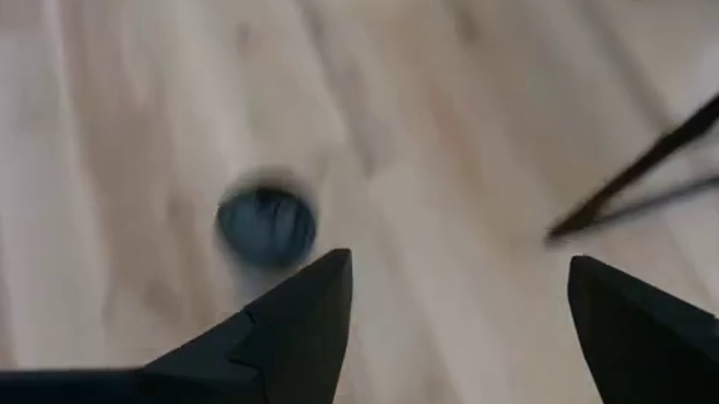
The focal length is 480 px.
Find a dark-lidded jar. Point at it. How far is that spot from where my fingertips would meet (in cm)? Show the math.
Where the fingertips would meet: pixel (465, 273), depth ~ 10.9 cm
Dark-lidded jar: pixel (265, 224), depth ~ 21.0 cm
Ahead = object depth - fingertip depth = 21.0 - 10.9 = 10.1 cm
Right of the fingertips ~ -7.8 cm
Down from the fingertips ~ -0.4 cm
Total distance = sqrt(ahead**2 + right**2 + down**2) = sqrt(10.1**2 + (-7.8)**2 + (-0.4)**2) = 12.8 cm
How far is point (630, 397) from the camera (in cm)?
8.1
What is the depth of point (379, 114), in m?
0.372
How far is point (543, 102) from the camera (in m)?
0.412
